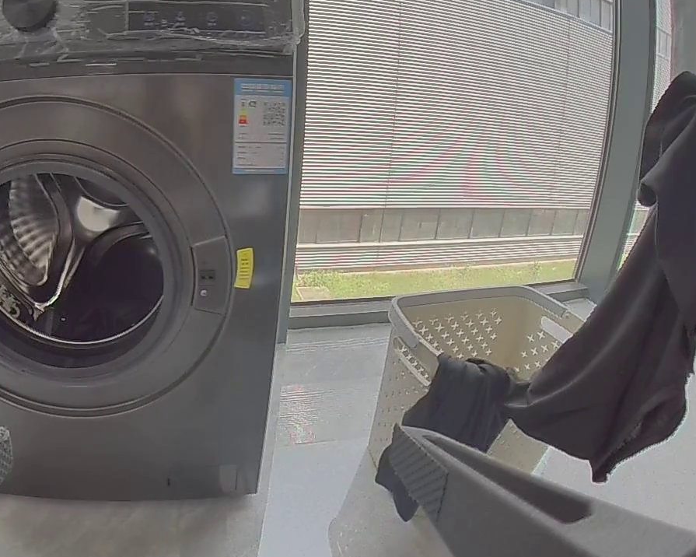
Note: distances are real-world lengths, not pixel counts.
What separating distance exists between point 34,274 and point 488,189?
142.2 cm

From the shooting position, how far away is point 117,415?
1.710 feet

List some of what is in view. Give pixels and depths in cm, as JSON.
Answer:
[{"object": "drum", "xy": [68, 258], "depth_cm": 65.4}]

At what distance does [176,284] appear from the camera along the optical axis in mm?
481

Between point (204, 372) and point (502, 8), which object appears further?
point (502, 8)

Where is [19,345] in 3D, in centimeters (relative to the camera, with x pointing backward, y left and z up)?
(-45.4, 46.3, -11.3)

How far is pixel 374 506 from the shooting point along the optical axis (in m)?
0.765

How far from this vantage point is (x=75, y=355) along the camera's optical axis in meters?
0.516

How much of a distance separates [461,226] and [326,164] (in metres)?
0.586

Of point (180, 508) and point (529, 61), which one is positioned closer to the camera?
point (180, 508)

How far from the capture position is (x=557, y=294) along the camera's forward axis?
5.830 feet

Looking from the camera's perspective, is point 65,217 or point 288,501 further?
point 288,501

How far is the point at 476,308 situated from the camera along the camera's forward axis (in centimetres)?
90.1

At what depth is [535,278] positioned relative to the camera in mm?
1791

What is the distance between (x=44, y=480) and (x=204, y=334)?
1.367 ft

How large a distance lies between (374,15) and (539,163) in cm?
85.4

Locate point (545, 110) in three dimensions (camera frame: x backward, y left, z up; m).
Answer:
(-1.452, -0.766, 0.583)

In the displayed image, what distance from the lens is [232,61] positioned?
0.392 metres
